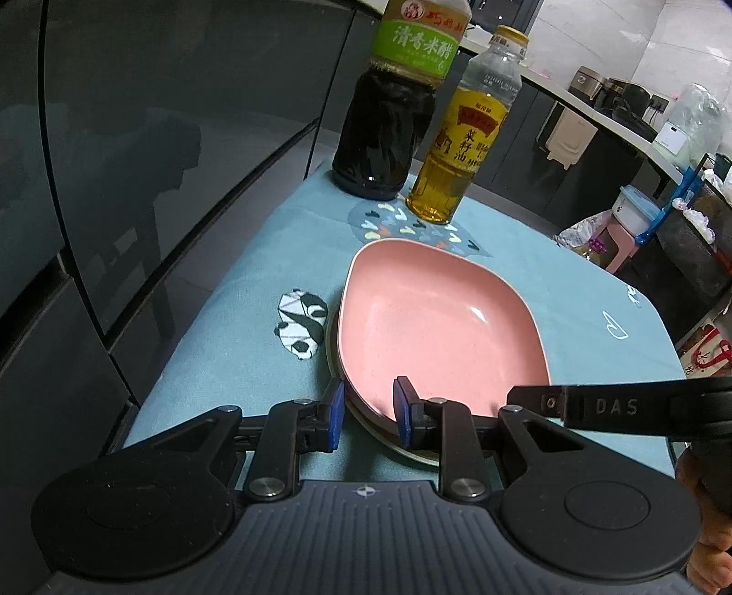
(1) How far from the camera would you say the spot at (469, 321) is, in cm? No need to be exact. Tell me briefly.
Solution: From where the picture was taken, the spot at (469, 321) is about 24 cm away.
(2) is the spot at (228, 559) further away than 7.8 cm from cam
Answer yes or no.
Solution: no
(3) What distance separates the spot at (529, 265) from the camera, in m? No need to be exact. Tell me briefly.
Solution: The spot at (529, 265) is at a depth of 0.38 m.
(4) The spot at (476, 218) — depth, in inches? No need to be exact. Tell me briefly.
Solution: From where the picture was taken, the spot at (476, 218) is about 16 in away.
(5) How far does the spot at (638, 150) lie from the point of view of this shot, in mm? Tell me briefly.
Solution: Relative to the camera, the spot at (638, 150) sits at a depth of 967 mm.
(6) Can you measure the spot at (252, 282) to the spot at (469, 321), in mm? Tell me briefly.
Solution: Going straight from the spot at (252, 282) to the spot at (469, 321) covers 159 mm.
